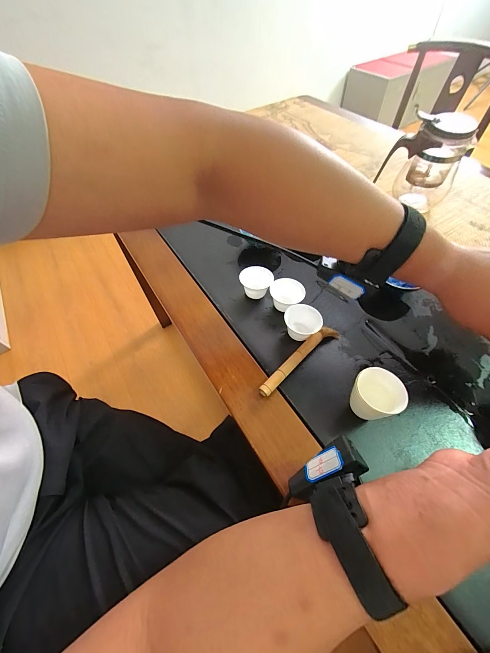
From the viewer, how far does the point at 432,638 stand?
221 mm

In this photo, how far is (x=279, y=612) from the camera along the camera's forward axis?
0.174 metres

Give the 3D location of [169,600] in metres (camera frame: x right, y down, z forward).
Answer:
(-0.057, 0.208, 0.205)

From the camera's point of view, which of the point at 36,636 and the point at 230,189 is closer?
the point at 230,189

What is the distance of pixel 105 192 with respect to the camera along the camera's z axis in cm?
18.0

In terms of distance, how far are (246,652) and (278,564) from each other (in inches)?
1.88

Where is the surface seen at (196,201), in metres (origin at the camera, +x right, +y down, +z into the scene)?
(-0.040, -0.103, 0.224)

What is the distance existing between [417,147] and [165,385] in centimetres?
107.1

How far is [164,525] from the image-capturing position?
294mm

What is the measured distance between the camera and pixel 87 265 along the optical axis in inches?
56.91

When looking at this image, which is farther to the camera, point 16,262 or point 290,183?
point 16,262

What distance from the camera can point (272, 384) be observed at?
33.4cm

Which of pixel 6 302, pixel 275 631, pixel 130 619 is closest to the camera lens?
pixel 275 631

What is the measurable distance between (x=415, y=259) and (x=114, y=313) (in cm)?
140.6

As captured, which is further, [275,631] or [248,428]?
[248,428]

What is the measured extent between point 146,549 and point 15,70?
0.392 metres

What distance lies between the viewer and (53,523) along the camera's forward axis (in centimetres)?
32.7

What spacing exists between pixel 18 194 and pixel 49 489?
34.5 centimetres

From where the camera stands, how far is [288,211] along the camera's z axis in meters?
0.241

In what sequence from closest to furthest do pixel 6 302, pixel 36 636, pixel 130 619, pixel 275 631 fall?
pixel 275 631 < pixel 130 619 < pixel 36 636 < pixel 6 302

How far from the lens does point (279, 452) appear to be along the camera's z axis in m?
0.303

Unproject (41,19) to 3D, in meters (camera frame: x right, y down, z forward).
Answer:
(-0.093, -0.140, 0.123)

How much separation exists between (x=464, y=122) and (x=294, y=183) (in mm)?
418
